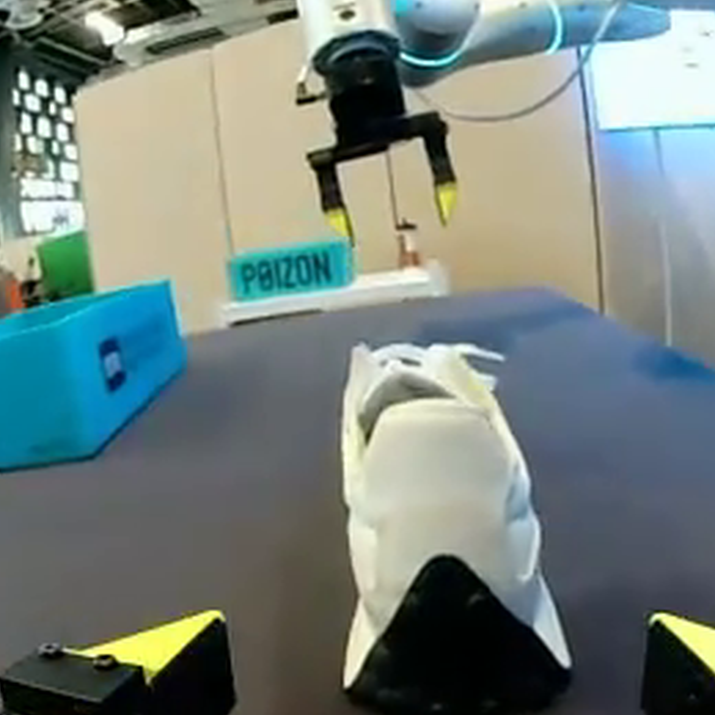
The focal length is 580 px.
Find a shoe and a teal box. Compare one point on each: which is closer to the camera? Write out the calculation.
Shoe: pixel (455, 639), depth ≈ 18.5 cm
Teal box: pixel (34, 389), depth ≈ 47.1 cm
Comparison: 18.5 < 47.1
Answer: shoe
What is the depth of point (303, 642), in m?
0.254
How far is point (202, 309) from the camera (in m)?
2.582
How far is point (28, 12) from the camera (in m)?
3.986
